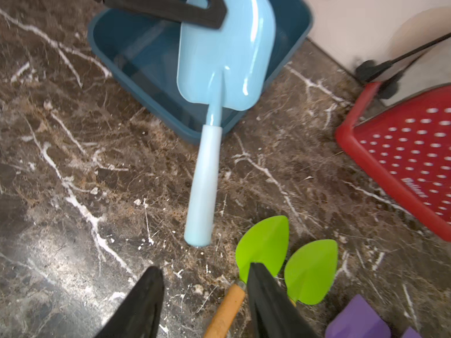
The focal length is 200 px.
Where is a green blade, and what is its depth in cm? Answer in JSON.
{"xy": [262, 246], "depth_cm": 30.2}
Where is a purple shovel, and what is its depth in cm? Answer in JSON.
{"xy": [358, 322], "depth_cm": 28.3}
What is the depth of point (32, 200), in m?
0.270
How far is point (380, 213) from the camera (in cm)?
36.2
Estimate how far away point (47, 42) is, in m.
0.334
